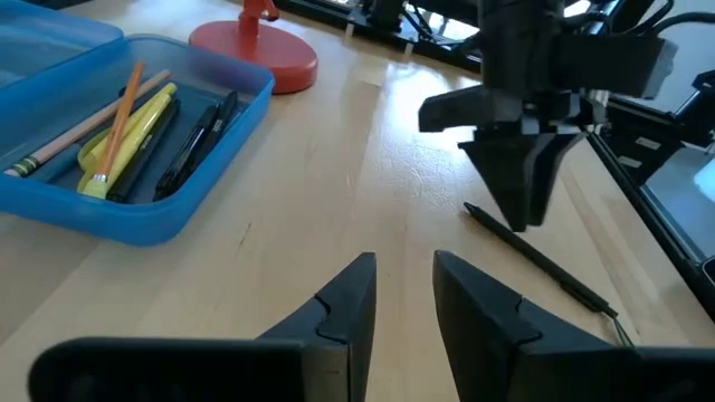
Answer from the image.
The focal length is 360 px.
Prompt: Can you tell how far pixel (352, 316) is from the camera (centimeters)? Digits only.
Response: 6.5

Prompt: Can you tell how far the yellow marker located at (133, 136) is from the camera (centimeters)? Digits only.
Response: 26.8

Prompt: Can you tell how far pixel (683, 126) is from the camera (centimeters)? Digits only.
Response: 66.0

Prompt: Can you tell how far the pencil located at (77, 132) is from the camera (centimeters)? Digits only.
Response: 25.9

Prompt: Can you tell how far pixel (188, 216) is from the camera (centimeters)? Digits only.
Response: 23.4

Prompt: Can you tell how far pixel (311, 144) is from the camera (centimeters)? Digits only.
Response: 34.3

